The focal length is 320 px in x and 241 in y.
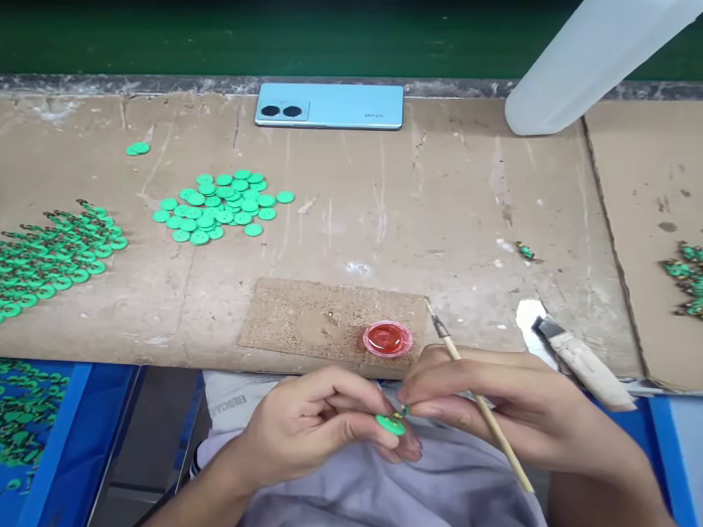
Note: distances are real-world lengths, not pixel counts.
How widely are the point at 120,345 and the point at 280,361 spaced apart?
15.0 centimetres

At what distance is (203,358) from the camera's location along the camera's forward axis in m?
0.27

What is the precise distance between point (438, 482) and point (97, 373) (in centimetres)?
42.3

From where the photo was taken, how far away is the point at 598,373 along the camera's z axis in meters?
0.29

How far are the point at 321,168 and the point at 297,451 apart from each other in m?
0.33

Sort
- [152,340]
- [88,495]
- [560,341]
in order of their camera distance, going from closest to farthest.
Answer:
[152,340] → [560,341] → [88,495]

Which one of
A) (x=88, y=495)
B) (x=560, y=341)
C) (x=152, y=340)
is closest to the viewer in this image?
(x=152, y=340)

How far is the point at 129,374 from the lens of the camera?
433 millimetres

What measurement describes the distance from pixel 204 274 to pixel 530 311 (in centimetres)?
31.0

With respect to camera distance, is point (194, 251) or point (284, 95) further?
point (284, 95)

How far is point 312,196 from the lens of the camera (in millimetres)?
334

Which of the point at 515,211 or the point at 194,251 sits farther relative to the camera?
the point at 515,211

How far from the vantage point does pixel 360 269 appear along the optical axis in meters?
0.31

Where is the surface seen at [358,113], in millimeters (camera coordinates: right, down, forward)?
(5, -216, 364)

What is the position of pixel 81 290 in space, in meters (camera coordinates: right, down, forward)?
(-0.264, 0.034, 0.278)

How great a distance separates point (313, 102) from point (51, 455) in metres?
0.61

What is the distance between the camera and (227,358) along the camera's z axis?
270mm

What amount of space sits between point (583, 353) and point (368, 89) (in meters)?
0.41

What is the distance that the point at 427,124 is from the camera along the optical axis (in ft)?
1.23

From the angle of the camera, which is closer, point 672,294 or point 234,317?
point 234,317

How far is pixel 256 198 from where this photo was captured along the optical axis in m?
0.32

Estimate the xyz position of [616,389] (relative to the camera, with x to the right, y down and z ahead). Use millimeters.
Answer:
(214, 137, 287)

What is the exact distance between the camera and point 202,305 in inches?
11.17
